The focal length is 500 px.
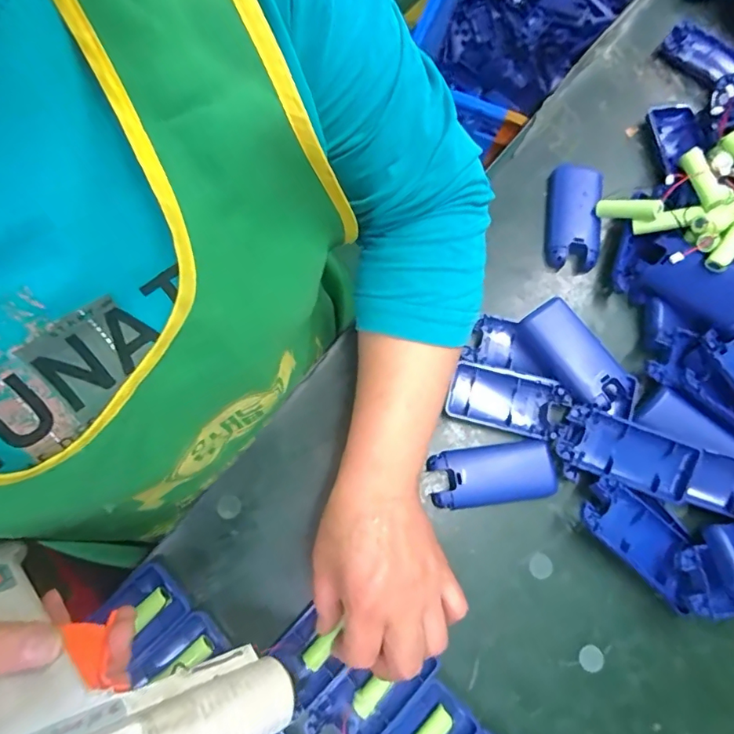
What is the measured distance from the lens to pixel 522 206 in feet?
1.505

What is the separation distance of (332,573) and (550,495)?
178mm

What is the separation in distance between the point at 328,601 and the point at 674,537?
0.821 feet

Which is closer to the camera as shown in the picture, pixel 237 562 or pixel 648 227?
pixel 237 562

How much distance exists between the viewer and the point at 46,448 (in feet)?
0.753

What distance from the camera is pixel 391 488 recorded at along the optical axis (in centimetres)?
32.4

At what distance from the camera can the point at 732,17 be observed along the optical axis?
50.8 cm

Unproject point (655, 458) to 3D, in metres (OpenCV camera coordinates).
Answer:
(0.213, 0.068, 0.369)

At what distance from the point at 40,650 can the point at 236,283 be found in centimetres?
19.7

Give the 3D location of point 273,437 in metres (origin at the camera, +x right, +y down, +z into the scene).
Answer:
(-0.075, 0.056, 0.396)

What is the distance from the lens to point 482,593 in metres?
0.368

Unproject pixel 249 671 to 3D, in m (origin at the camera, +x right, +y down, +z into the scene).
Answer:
(-0.068, 0.177, 0.289)

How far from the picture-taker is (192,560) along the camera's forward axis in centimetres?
37.1

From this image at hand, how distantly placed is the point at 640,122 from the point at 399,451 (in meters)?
0.405

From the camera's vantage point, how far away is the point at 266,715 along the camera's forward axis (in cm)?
28.1

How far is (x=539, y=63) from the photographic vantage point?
42.50 inches

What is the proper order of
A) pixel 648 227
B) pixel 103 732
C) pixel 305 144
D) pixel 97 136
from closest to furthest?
1. pixel 97 136
2. pixel 305 144
3. pixel 103 732
4. pixel 648 227

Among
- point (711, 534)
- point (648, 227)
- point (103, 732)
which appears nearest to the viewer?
point (103, 732)

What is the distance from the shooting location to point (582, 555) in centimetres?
37.6

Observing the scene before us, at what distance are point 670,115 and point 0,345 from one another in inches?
22.18

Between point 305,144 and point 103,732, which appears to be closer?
point 305,144

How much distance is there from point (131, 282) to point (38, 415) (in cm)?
7.3
